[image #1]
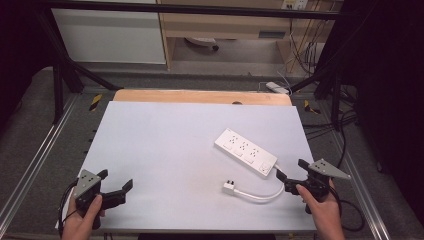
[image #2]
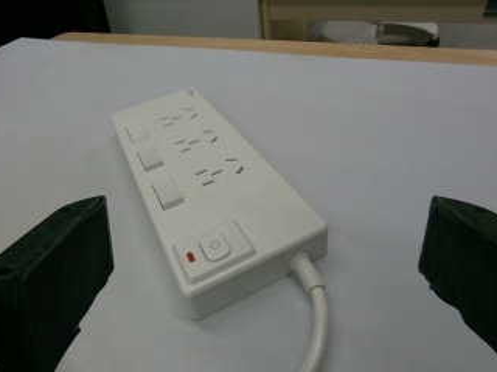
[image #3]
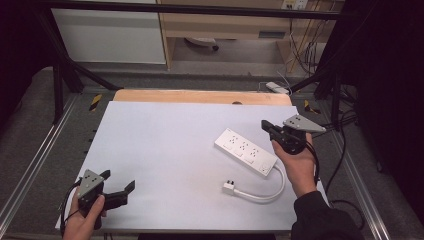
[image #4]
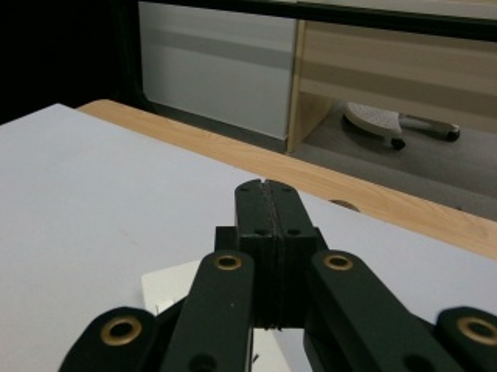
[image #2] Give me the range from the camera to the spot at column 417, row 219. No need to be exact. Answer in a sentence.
The spot at column 417, row 219 sits 21cm from the camera.
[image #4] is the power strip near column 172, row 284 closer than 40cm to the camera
yes
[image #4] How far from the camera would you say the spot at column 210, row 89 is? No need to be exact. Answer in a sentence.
The spot at column 210, row 89 lies at roughly 172cm from the camera.
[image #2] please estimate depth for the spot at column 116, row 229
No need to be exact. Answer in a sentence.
The depth of the spot at column 116, row 229 is 23cm.
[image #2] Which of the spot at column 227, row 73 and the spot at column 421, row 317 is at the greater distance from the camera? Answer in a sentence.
Out of the spot at column 227, row 73 and the spot at column 421, row 317, the one further from the camera is the spot at column 227, row 73.
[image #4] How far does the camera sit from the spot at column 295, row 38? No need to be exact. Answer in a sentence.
In camera coordinates, the spot at column 295, row 38 has a depth of 139cm.
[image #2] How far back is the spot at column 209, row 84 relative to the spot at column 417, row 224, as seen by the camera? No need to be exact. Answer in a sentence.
Compared with the spot at column 417, row 224, the spot at column 209, row 84 is farther from the lens by 17cm.
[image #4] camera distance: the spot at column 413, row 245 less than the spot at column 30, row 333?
no
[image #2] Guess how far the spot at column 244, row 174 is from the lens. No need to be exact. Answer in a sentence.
The z-distance from the camera to the spot at column 244, row 174 is 22cm.
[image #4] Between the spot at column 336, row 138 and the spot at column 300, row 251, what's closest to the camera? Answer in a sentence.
Of the two, the spot at column 336, row 138 and the spot at column 300, row 251, the one nearest the camera is the spot at column 300, row 251.
